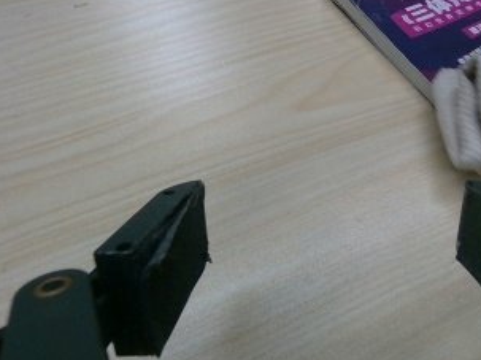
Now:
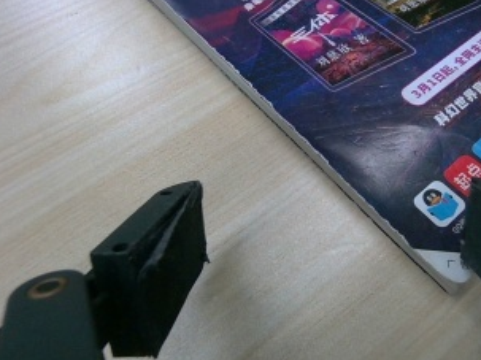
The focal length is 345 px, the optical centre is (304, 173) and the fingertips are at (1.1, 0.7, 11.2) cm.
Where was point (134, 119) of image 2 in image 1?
[373, 139]
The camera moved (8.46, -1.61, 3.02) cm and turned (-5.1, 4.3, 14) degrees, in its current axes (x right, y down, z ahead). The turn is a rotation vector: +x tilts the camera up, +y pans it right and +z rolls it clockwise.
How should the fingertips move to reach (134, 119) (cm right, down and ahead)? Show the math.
Match in image 1: (373, 139)
Lens distortion: small
Corrected for the turn = (373, 139) rotated by (5.1, -4.3, -14) degrees = (333, 96)
Shift in x = 333 − 134 = 199 px
Pixels from centre = 333 − 304 = 29 px
Depth = (focal length × move right − pixels from centre × move ahead) / shift = (345 × 8.46 − 29 × 3.02) / 199 = (2918.7 − 87.58) / 199 = 2831.12 / 199 = 14.2 cm
Right of the camera = (x − centre x) × depth / focal length = (134 − 304) × 14.2 / 345 = -7.0 cm
Down from the camera = (y − centre y) × depth / focal length = (119 − 173) × 14.2 / 345 = -2.2 cm
Offset = (right, down, depth) − fingertips = (-7.0, -2.2, 14.2) − (1.1, 0.7, 11.2) = (-8.1, -2.9, 3.0) cm
If I closed now, would that point be between the fingertips? no
